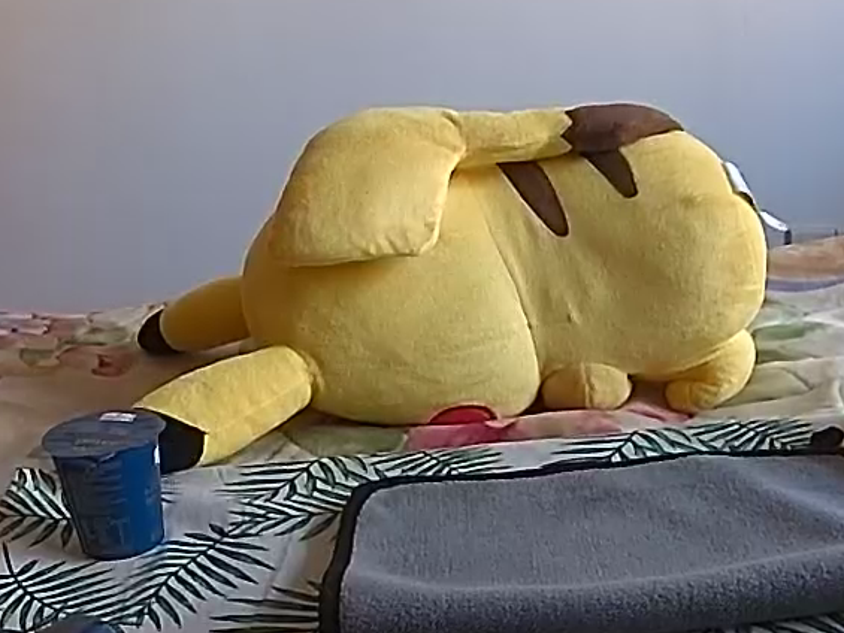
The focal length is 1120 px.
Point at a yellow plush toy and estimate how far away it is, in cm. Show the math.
Location: (432, 260)
Endpoints: (430, 108), (462, 405)
Size in pixels = √((462 - 430)² + (405 - 108)²) = 299 px
Actual size ≈ 21.0 cm
Depth = focal length · actual size / size in pixels = 1120 · 21.0 / 299 = 78.7 cm
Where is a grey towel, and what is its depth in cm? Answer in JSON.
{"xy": [689, 544], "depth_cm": 52.6}
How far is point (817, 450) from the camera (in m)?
0.632
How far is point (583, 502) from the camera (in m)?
0.578
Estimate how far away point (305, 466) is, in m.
0.667
